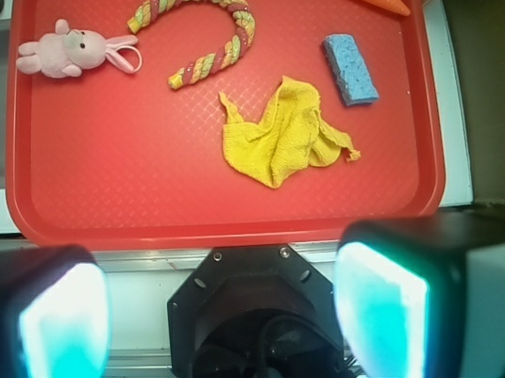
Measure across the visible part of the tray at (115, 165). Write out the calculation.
Actual span ≈ 40.1 cm
Edges: (7, 101), (432, 82)
Apparent span = √((432 - 7)² + (101 - 82)²) = 425 px
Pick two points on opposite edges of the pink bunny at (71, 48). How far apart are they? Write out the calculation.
Actual span ≈ 10.6 cm
Edges: (18, 48), (135, 48)
Apparent span = 135 - 18 = 117 px
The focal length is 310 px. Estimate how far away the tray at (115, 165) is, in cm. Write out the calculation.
Depth = focal length × actual span / apparent span = 310 × 40.1 / 425 = 29.2 cm
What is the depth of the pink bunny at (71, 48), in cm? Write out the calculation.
Depth = focal length × actual span / apparent span = 310 × 10.6 / 117 = 28.1 cm
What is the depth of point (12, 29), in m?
0.287
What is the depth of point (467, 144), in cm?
30.3
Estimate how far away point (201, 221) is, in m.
0.284
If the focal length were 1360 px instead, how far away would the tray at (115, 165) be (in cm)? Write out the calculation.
Depth = focal length × actual span / apparent span = 1360 × 40.1 / 425 = 128.3 cm
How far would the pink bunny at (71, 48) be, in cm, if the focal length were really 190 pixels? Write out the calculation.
Depth = focal length × actual span / apparent span = 190 × 10.6 / 117 = 17.2 cm
